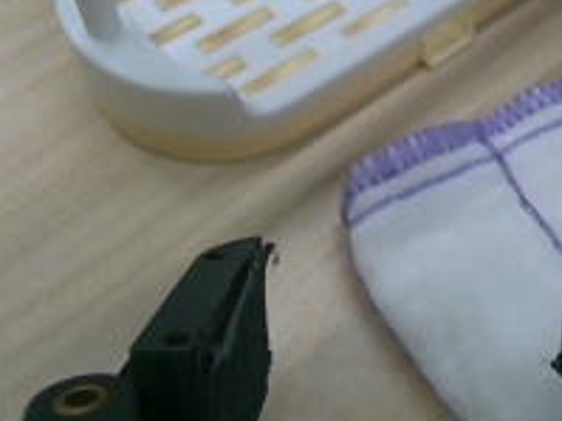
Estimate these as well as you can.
| depth of the rack at (337,12) (m) | 0.161 |
| pixel (444,26) camera range (m) | 0.163 |
| pixel (331,151) camera range (m) | 0.154 |
| pixel (456,213) distance from lens (m) | 0.142 |
| range to pixel (52,77) (m) | 0.167 |
| camera depth of pixel (532,292) (m) | 0.133 |
